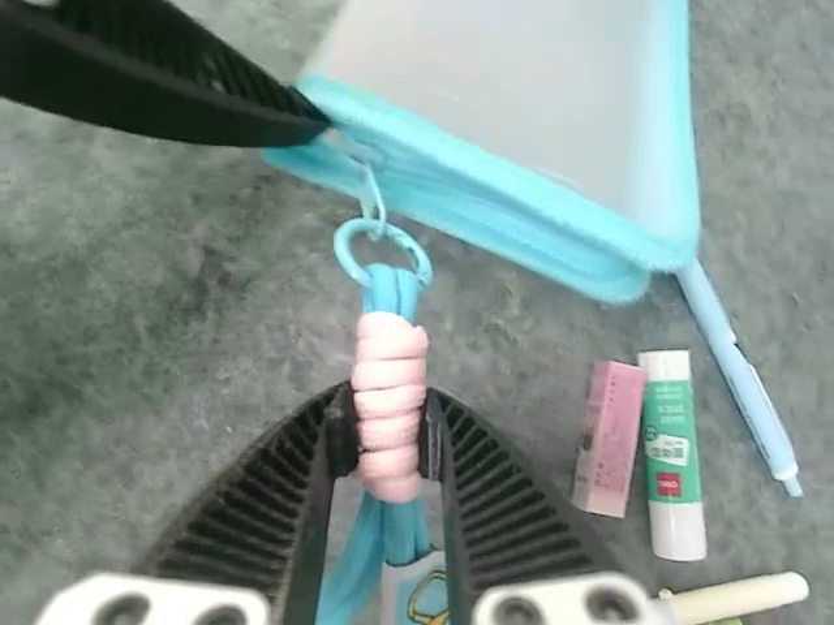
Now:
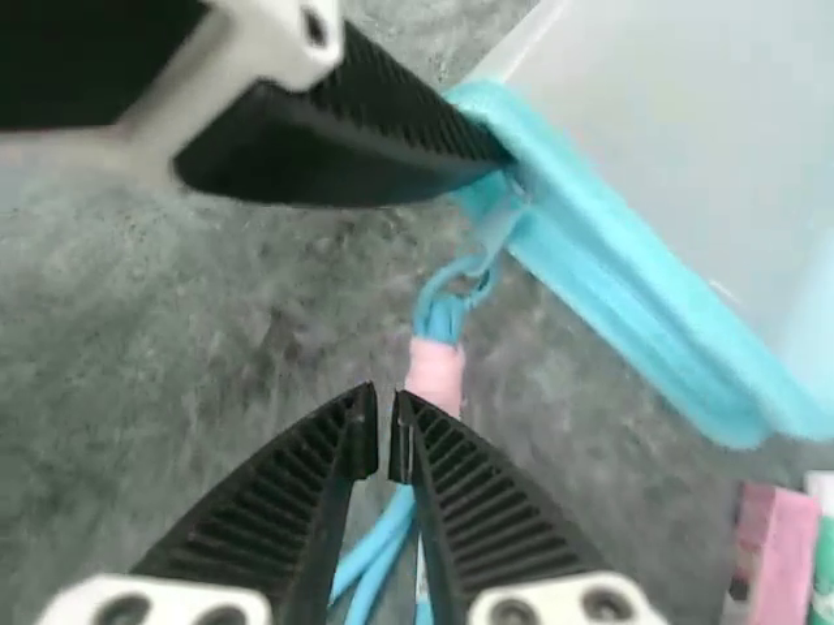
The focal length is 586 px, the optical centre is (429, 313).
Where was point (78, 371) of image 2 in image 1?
[44, 302]
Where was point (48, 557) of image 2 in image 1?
[29, 451]
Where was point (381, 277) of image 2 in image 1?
[293, 217]
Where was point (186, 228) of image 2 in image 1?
[128, 184]
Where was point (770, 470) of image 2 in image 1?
[612, 354]
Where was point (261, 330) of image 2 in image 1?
[196, 262]
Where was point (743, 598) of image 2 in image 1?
[589, 447]
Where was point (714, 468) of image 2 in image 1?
[568, 354]
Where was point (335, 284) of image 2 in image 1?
[256, 224]
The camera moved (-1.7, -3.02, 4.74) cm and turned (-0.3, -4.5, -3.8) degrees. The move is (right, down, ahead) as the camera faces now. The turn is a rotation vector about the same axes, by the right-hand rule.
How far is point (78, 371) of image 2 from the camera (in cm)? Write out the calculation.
Match in image 1: (44, 302)
Lens distortion: small
Corrected for the turn = (44, 302) rotated by (0.3, 4.5, 3.8) degrees = (108, 277)
Shift in y = 277 - 371 = -94 px
Pixels from centre = 277 - 313 = -36 px
Depth = (focal length * move down - pixels from centre * move ahead) / shift = (586 * (-3.02) - (-36) * 4.74) / (-94) = (-1769.72 - (-170.64)) / (-94) = -1599.08 / (-94) = 17.0 cm
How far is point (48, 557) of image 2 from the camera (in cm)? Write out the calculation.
Match in image 1: (29, 451)
Lens distortion: small
Corrected for the turn = (29, 451) rotated by (0.3, 4.5, 3.8) degrees = (86, 417)
Shift in y = 417 - 557 = -140 px
Pixels from centre = 417 - 313 = 104 px
Depth = (focal length * move down - pixels from centre * move ahead) / shift = (586 * (-3.02) - 104 * 4.74) / (-140) = (-1769.72 - 492.96) / (-140) = -2262.68 / (-140) = 16.2 cm
